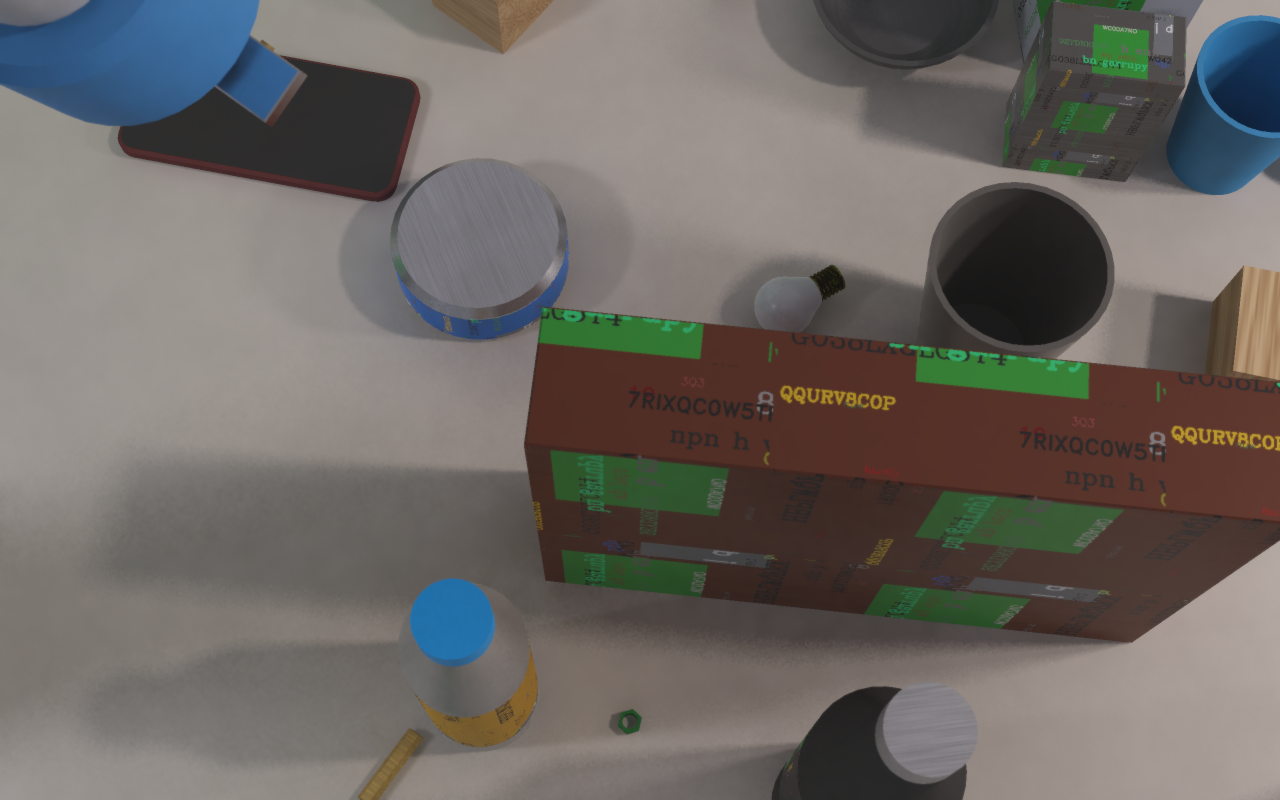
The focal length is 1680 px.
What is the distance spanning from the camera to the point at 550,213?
0.805 metres

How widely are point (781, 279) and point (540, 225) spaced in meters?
0.118

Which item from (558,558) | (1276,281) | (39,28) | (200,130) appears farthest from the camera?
(200,130)

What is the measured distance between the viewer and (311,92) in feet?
2.808

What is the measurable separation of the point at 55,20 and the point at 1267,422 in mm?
422

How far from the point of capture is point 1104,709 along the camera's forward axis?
764 mm

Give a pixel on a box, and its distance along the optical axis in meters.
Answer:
(1094, 90), 0.777 meters

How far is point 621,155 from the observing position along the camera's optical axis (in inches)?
33.68

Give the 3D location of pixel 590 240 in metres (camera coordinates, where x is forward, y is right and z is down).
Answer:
(0.839, -0.025, -0.080)

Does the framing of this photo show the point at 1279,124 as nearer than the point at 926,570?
No

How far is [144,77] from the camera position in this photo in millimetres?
427

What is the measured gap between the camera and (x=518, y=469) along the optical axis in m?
0.798

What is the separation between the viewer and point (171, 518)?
2.584 feet

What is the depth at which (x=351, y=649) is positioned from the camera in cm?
76.8

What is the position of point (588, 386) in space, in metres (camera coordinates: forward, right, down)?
(0.596, -0.018, -0.005)

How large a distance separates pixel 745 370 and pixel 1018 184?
20.5cm

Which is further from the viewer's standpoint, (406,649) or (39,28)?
(406,649)

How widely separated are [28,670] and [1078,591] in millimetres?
467
